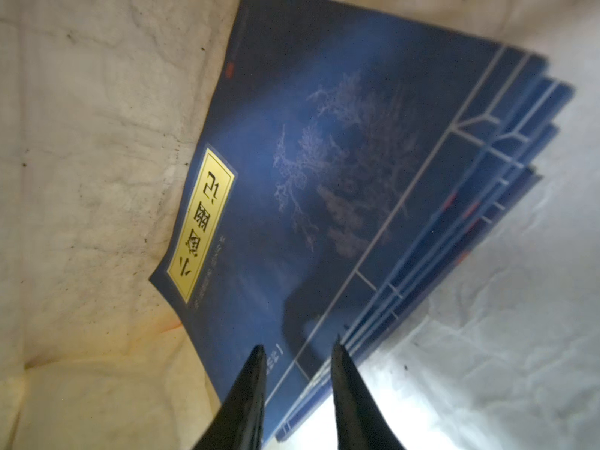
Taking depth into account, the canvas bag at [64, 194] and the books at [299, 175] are 0.125 m apart.
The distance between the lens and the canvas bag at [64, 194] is 0.130 m.
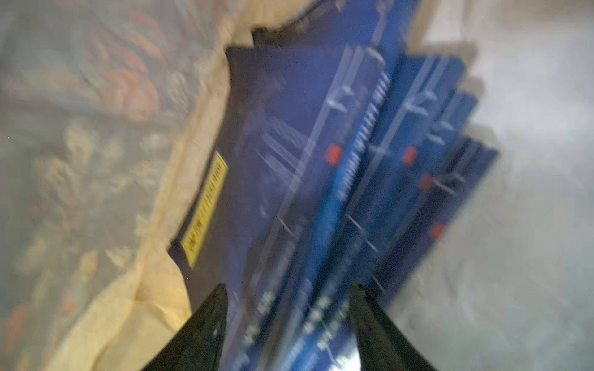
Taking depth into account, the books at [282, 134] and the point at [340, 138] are 0.031 m apart.
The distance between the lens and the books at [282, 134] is 0.102 m.
